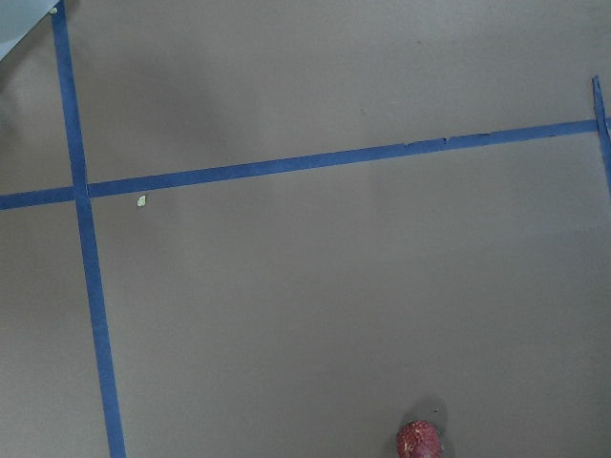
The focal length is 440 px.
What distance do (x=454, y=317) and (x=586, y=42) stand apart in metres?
0.248

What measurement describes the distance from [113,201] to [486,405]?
306 millimetres

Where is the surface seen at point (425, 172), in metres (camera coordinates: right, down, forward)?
(0.090, -0.045, 0.334)

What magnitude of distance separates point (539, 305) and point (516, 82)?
17.4cm

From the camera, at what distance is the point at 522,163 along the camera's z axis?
34.4 cm

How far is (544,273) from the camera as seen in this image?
0.341m

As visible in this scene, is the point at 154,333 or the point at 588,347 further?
the point at 588,347

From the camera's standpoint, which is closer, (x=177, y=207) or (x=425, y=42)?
(x=177, y=207)

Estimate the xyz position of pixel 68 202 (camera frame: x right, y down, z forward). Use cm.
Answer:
(-16.1, -2.0, 30.0)

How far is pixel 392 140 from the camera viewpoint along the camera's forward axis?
1.089 ft

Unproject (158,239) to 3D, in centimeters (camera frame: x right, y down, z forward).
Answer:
(-10.1, 0.5, 30.6)

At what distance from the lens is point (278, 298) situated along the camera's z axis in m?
0.314

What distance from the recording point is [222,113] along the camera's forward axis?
1.041ft

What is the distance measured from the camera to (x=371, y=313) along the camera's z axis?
32.2cm

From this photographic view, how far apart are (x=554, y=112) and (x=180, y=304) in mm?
320

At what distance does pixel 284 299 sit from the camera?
0.315m

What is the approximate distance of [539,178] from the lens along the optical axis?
1.133ft

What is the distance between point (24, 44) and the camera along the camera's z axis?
0.993 feet

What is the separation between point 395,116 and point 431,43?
0.066 meters

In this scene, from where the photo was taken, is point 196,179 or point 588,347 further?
point 588,347

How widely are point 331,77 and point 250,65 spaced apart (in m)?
0.060
